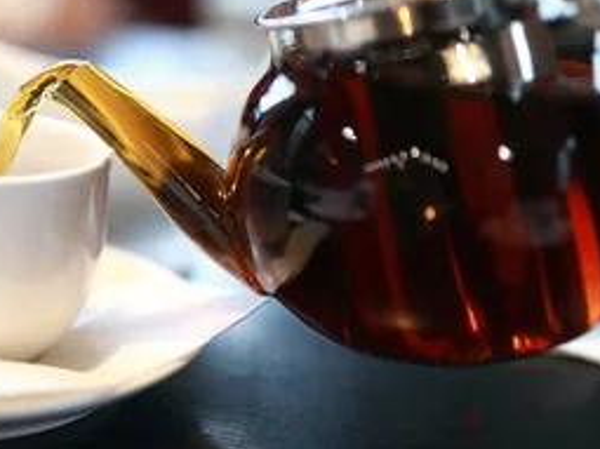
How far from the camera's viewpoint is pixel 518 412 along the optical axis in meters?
0.56

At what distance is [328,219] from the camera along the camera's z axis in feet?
1.55

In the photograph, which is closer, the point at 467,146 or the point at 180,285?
the point at 467,146

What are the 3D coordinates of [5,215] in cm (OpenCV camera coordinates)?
(-10, 0, 50)

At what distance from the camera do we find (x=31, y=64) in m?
0.82

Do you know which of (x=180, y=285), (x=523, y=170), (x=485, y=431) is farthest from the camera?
(x=180, y=285)

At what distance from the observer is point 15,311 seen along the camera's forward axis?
1.69 feet

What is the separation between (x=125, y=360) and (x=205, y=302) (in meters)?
0.06

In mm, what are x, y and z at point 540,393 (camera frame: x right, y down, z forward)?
(93, 66, 578)

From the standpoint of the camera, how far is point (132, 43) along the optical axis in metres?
1.49

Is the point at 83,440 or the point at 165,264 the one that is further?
the point at 165,264

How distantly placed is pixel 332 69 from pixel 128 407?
0.50 feet

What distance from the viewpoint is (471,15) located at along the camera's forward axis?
0.46 m

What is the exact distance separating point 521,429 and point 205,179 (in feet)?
0.49

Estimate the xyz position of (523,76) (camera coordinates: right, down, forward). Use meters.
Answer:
(0.07, -0.05, 0.47)

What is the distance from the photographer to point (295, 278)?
19.6 inches

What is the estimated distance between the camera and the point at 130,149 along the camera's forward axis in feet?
1.83

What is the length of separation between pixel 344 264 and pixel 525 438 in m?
0.11

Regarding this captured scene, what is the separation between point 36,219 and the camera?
508mm

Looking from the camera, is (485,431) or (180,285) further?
(180,285)

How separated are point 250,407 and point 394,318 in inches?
3.5

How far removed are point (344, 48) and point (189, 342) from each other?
0.47 ft

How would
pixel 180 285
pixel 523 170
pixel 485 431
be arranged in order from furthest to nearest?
pixel 180 285
pixel 485 431
pixel 523 170
